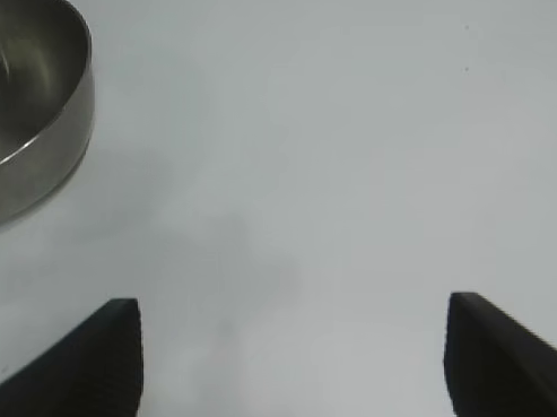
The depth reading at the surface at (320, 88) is 433 mm.
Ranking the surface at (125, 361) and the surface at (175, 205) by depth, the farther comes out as the surface at (175, 205).
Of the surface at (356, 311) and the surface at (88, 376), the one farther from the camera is the surface at (356, 311).
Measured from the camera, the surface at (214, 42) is 472 mm away.
